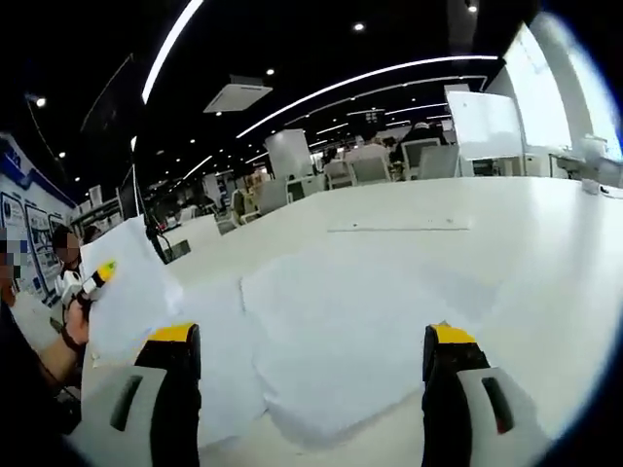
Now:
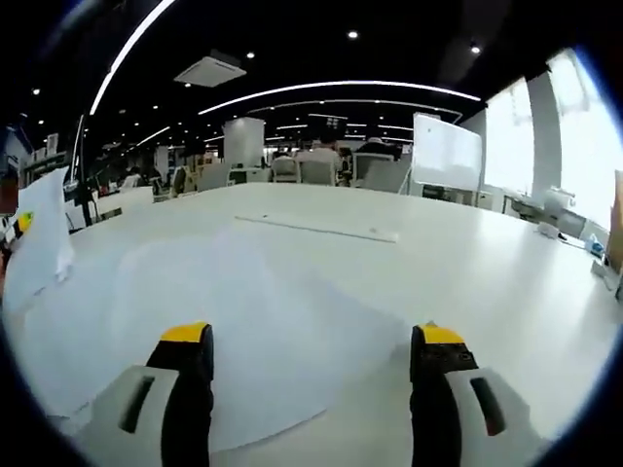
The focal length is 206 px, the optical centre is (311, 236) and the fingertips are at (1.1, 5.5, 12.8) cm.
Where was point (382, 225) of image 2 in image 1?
[454, 214]
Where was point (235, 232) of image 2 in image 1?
[330, 243]
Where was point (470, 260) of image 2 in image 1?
[533, 233]
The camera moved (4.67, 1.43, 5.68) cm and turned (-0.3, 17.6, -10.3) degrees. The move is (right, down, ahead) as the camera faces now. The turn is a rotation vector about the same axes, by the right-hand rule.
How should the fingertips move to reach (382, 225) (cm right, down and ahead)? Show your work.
In image 1: (454, 214)
Lens distortion: too large to triangulate
Depth by eye ≈ 35.8 cm
Right of the camera ≈ 12.8 cm
Down from the camera ≈ -2.0 cm
Offset = (right, down, depth) - fingertips = (12.8, -2.0, 35.8) - (1.1, 5.5, 12.8) = (11.7, -7.5, 23.0) cm
Between the fingers? no
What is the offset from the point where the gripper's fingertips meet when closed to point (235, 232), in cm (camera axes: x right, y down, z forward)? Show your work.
In image 1: (330, 243)
Lens distortion: too large to triangulate
Depth by eye ≈ 30.4 cm
Right of the camera ≈ -11.9 cm
Down from the camera ≈ -0.6 cm
Offset = (right, down, depth) - fingertips = (-11.9, -0.6, 30.4) - (1.1, 5.5, 12.8) = (-13.0, -6.1, 17.6) cm
Between the fingers? no
